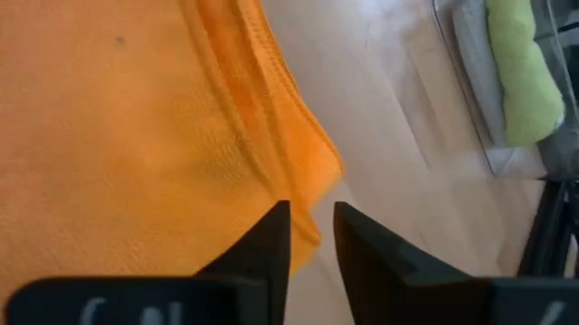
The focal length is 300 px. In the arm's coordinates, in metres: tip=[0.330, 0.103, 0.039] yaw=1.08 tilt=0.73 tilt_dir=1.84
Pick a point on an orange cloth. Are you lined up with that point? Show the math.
Orange cloth: pixel (164, 136)
Spot straight below the gripper: (258, 208)
Gap right in the picture: about -0.047 m
Gap up in the picture: about 0.033 m
Picture right, in the arm's axes = (cos(yaw), sin(yaw)) = (cos(1.08), sin(1.08)) = (0.471, 0.882)
Picture up, in the arm's axes = (-sin(yaw), cos(yaw)) = (-0.882, 0.471)
Move = gap right * picture right + gap up * picture up = -0.047 * (0.471, 0.882) + 0.033 * (-0.882, 0.471) = (-0.051, -0.026) m
New position = tip + move = (0.330, 0.103) + (-0.051, -0.026) = (0.279, 0.077) m
Length of the move = sqrt((-0.051)^2 + (-0.026)^2) = 0.057 m
Lined up (within 0.02 m)? 0.057 >= 0.02, so no
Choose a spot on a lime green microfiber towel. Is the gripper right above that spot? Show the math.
Lime green microfiber towel: pixel (534, 105)
Spot straight below the gripper: (258, 208)
Gap right in the picture: about 0.298 m
Gap up in the picture: about 0.099 m
Picture right, in the arm's axes = (cos(yaw), sin(yaw)) = (cos(1.08), sin(1.08)) = (0.471, 0.882)
Picture up, in the arm's axes = (-sin(yaw), cos(yaw)) = (-0.882, 0.471)
Move = gap right * picture right + gap up * picture up = 0.298 * (0.471, 0.882) + 0.099 * (-0.882, 0.471) = (0.053, 0.309) m
New position = tip + move = (0.330, 0.103) + (0.053, 0.309) = (0.383, 0.412) m
Length of the move = sqrt(0.053^2 + 0.309^2) = 0.314 m
Lined up (within 0.02 m)? 0.314 >= 0.02, so no
